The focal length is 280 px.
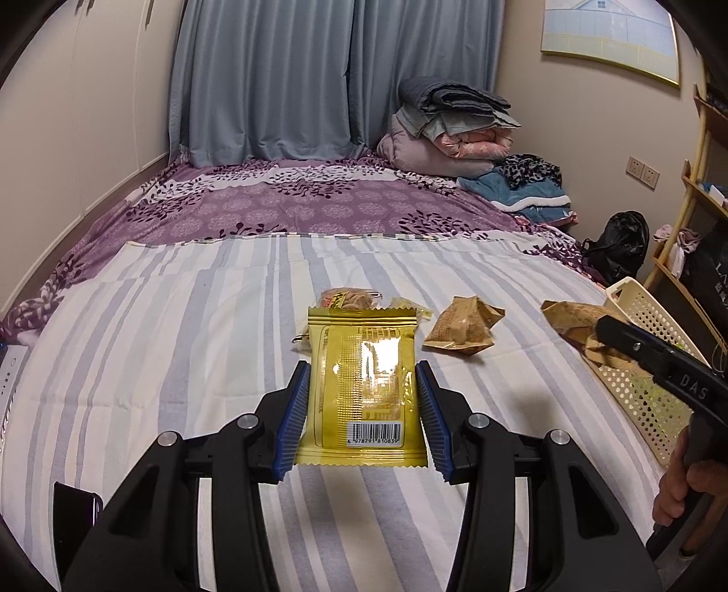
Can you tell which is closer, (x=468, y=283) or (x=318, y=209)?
(x=468, y=283)

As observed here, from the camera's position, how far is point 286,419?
0.08 meters

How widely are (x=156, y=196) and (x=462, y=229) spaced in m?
1.13

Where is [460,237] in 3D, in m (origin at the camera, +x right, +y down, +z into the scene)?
(0.296, -0.182, 0.782)

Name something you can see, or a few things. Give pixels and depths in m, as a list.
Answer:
- bed [181, 318]: 0.316 m
- yellow foil pkt [361, 387]: 0.105 m

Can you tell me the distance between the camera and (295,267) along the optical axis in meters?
0.45

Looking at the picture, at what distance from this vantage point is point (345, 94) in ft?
3.66

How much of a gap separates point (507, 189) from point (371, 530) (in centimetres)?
140.5

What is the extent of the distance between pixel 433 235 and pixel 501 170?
2.643ft

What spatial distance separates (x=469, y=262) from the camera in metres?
0.53

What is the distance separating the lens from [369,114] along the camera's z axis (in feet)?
4.22

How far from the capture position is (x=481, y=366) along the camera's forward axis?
0.30m

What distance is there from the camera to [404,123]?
4.109 ft

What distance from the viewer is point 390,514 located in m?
0.17

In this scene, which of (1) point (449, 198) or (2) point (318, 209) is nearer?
(2) point (318, 209)

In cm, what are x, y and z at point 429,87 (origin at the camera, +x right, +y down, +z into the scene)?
(31.7, -97.7, 100.1)

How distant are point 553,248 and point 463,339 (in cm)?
80.4

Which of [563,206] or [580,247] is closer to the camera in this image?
[580,247]
